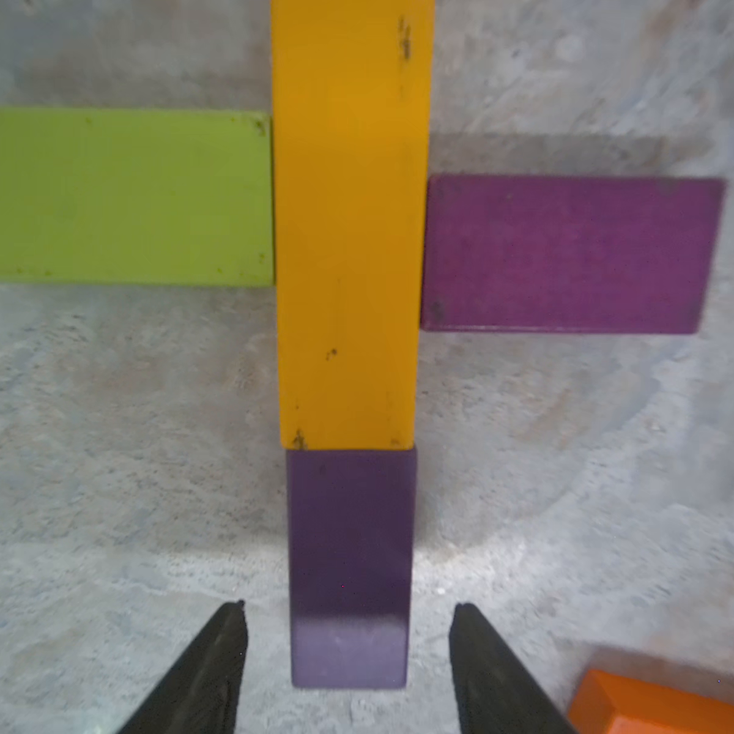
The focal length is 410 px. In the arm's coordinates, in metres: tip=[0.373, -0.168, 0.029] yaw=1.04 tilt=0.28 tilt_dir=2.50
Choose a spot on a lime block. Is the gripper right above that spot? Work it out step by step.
Lime block: pixel (115, 196)
Where the gripper would land: (350, 614)
Gap right in the picture: about -0.045 m
Gap up in the picture: about 0.086 m
Picture right, in the arm's axes = (cos(yaw), sin(yaw)) = (cos(1.04), sin(1.04)) = (0.506, 0.862)
Picture up, in the arm's axes = (-sin(yaw), cos(yaw)) = (-0.862, 0.506)
Move = gap right * picture right + gap up * picture up = -0.045 * (0.506, 0.862) + 0.086 * (-0.862, 0.506) = (-0.097, 0.005) m
Goal = tip + move = (0.373, -0.168) + (-0.097, 0.005) = (0.276, -0.163) m
Distance to move = sqrt((-0.097)^2 + 0.005^2) = 0.097 m
Lined up (within 0.02 m)? 0.097 >= 0.02, so no
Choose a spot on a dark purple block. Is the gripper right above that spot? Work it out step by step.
Dark purple block: pixel (351, 541)
Where the gripper would land: (350, 614)
Gap right in the picture: about 0.000 m
Gap up in the picture: about 0.017 m
Picture right, in the arm's axes = (cos(yaw), sin(yaw)) = (cos(1.04), sin(1.04)) = (0.506, 0.862)
Picture up, in the arm's axes = (-sin(yaw), cos(yaw)) = (-0.862, 0.506)
Move = gap right * picture right + gap up * picture up = 0.000 * (0.506, 0.862) + 0.017 * (-0.862, 0.506) = (-0.015, 0.009) m
Goal = tip + move = (0.373, -0.168) + (-0.015, 0.009) = (0.358, -0.159) m
Distance to move = sqrt((-0.015)^2 + 0.009^2) = 0.017 m
Lined up (within 0.02 m)? 0.017 < 0.02, so yes
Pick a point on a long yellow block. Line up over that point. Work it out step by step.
Long yellow block: pixel (347, 223)
Where the gripper would land: (350, 614)
Gap right in the picture: about -0.001 m
Gap up in the picture: about 0.081 m
Picture right, in the arm's axes = (cos(yaw), sin(yaw)) = (cos(1.04), sin(1.04)) = (0.506, 0.862)
Picture up, in the arm's axes = (-sin(yaw), cos(yaw)) = (-0.862, 0.506)
Move = gap right * picture right + gap up * picture up = -0.001 * (0.506, 0.862) + 0.081 * (-0.862, 0.506) = (-0.070, 0.040) m
Goal = tip + move = (0.373, -0.168) + (-0.070, 0.040) = (0.303, -0.128) m
Distance to move = sqrt((-0.070)^2 + 0.040^2) = 0.081 m
Lined up before the move (within 0.02 m)? 0.081 >= 0.02, so no
